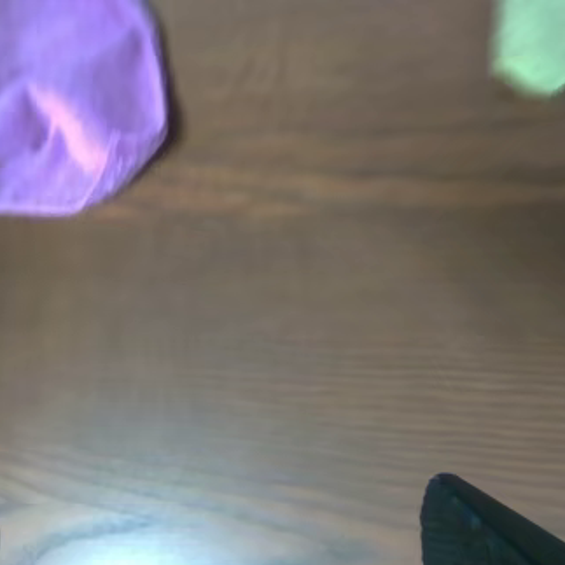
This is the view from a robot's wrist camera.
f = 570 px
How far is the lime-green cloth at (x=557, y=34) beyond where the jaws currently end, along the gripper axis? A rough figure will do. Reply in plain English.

Counting only the direction the gripper points, the lime-green cloth at (x=557, y=34) is ahead of the jaw tips by 0.26 meters.

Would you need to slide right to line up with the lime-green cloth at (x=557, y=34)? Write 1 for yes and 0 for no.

1

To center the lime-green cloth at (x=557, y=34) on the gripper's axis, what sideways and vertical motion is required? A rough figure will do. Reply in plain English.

The in-plane displacement from the gripper axis to the lime-green cloth at (x=557, y=34) amounts to 0.19 meters to the right and 0.08 meters up.

